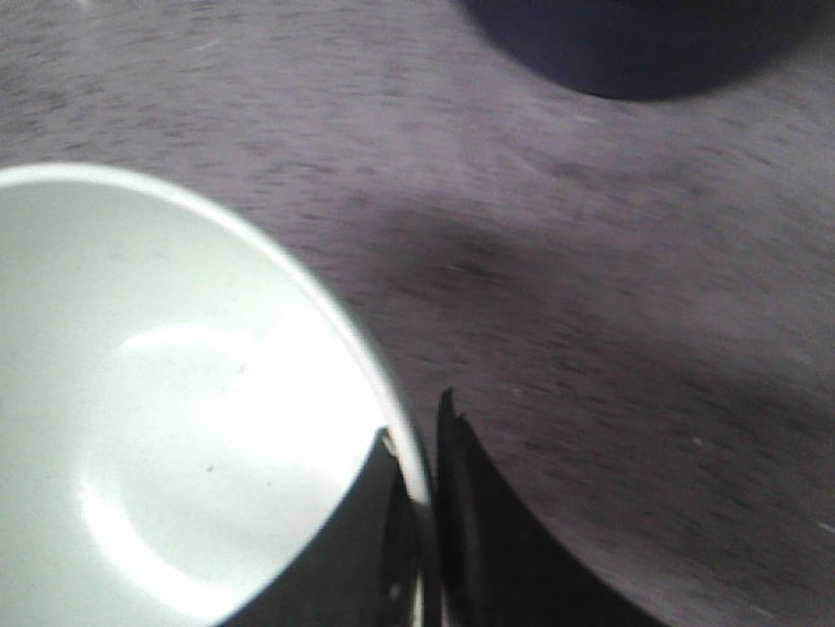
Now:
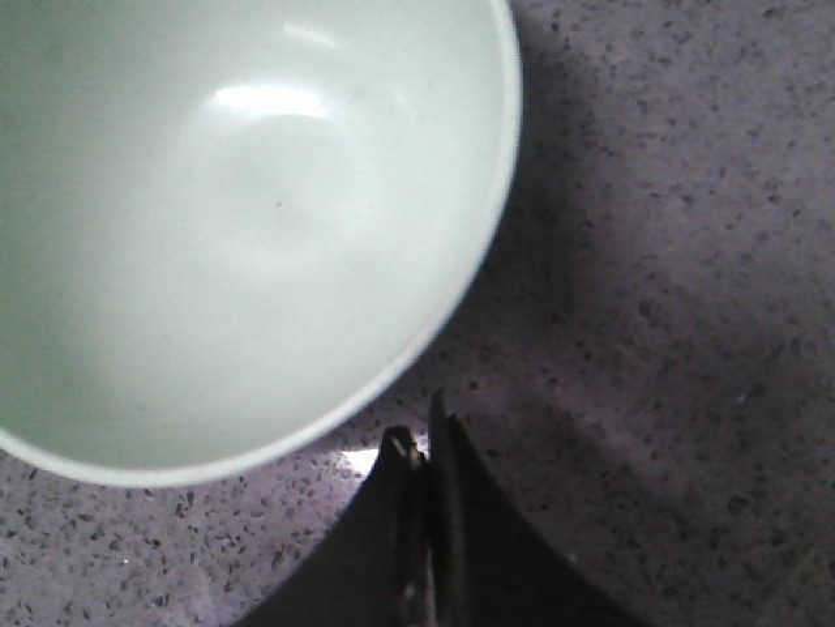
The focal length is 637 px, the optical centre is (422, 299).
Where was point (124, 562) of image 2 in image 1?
out of view
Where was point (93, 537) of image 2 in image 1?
out of view
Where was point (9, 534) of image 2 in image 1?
out of view
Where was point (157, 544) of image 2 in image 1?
out of view
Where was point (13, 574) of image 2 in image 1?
out of view
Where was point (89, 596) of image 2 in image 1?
out of view
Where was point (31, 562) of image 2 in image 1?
out of view
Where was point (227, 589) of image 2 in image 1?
out of view
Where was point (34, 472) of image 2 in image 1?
out of view
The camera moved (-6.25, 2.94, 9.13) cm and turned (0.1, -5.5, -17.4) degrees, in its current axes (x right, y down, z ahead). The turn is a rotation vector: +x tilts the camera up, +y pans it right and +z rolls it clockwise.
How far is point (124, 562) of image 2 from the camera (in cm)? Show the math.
In image 1: out of view, so can't triangulate
Depth ~ 15.8 cm
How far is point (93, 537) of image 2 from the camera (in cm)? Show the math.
In image 1: out of view, so can't triangulate
Depth ~ 16.1 cm
